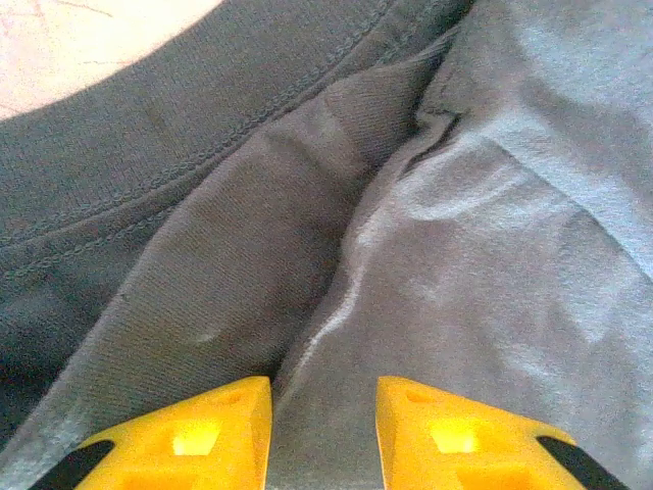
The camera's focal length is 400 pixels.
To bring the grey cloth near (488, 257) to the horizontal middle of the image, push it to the left.
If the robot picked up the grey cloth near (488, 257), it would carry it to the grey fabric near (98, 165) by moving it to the left in the frame.
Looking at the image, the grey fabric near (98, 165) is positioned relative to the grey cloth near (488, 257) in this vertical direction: up.
